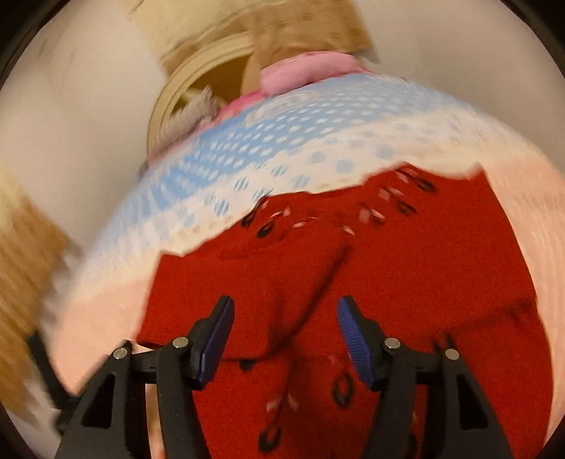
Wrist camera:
For this image, determine the depth of the spot at pixel [210, 93]. In cm, please. Leave out the unit.

129.0

The spot at pixel [279, 369] vs the spot at pixel [367, 412], which is nearer the lens?

spot at pixel [367, 412]

What is the distance between the camera and the spot at pixel [218, 198], in cm? Leave out the unit.

39.8

What's the distance to the spot at pixel [169, 213] from the camera position, in cm? Leave out the unit.

47.0

Is it the case that the spot at pixel [173, 252] lies farther from the camera than the spot at pixel [385, 320]?

Yes

Tell me how far it is between the spot at pixel [367, 412] and the spot at pixel [173, 252]. In cm, please. Leave out the unit.

36.2

